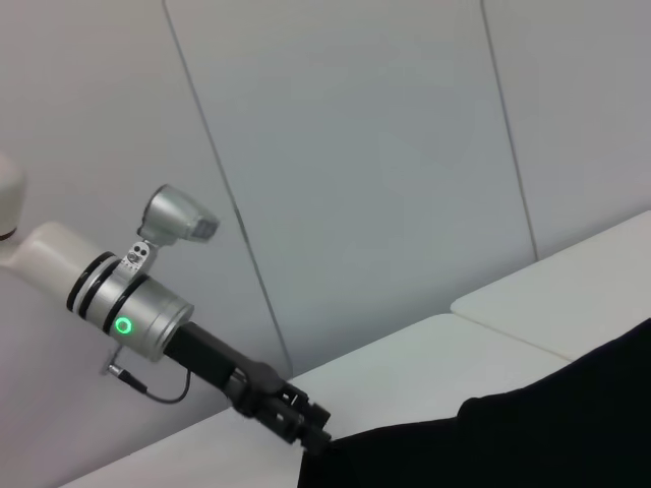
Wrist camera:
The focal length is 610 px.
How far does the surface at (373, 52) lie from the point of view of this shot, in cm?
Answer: Approximately 79.6 cm.
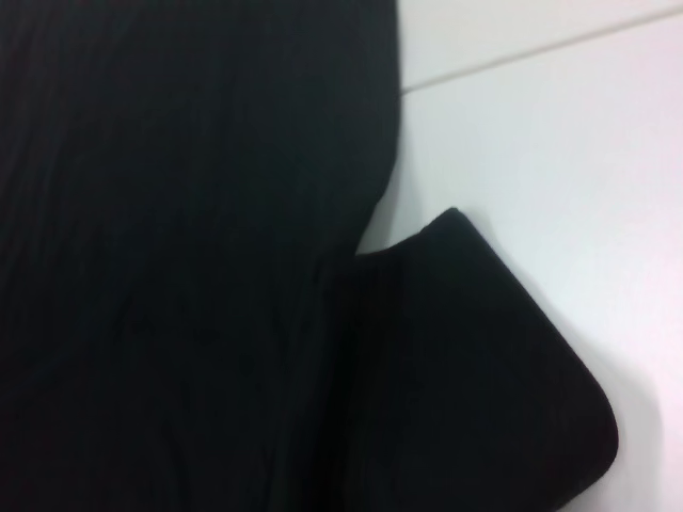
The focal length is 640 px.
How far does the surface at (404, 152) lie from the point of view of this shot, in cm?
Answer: Approximately 32.2 cm.
